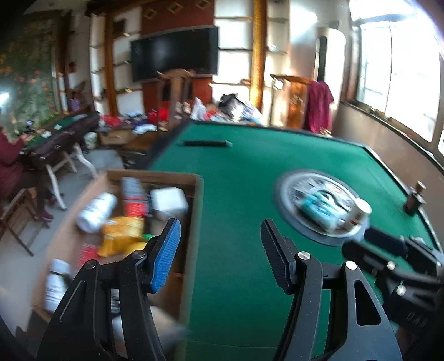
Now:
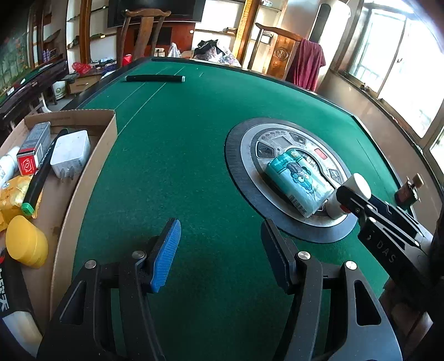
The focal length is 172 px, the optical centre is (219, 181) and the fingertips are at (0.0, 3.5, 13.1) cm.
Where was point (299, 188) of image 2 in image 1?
[322, 215]
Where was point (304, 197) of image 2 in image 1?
[326, 220]
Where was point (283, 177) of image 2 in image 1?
[311, 209]
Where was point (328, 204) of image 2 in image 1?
[344, 222]
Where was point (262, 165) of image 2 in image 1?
[297, 204]
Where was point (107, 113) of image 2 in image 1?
[192, 177]
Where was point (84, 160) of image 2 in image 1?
[186, 209]
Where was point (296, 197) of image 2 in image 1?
[321, 220]
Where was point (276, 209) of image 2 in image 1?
[310, 230]
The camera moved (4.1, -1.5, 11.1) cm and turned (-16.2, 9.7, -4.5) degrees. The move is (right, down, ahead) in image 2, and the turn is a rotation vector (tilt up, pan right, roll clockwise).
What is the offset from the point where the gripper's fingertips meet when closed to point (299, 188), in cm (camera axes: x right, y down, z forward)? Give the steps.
Same point in image 1: (322, 215)
Lens distortion: too large to triangulate
Estimated depth ≈ 16.5 cm
Right of the camera ≈ 8.3 cm
Down from the camera ≈ 0.7 cm
Offset = (right, down, depth) − fingertips = (8.3, 0.7, 16.5) − (0.0, 3.5, 13.1) = (8.3, -2.8, 3.4) cm
Between the fingers? no
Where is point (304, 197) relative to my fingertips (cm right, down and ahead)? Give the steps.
Same point in image 1: (326, 220)
Lens distortion: too large to triangulate
Estimated depth ≈ 16.0 cm
Right of the camera ≈ 8.7 cm
Down from the camera ≈ 1.6 cm
Offset = (right, down, depth) − fingertips = (8.7, 1.6, 16.0) − (0.0, 3.5, 13.1) = (8.7, -1.9, 2.9) cm
Between the fingers? no
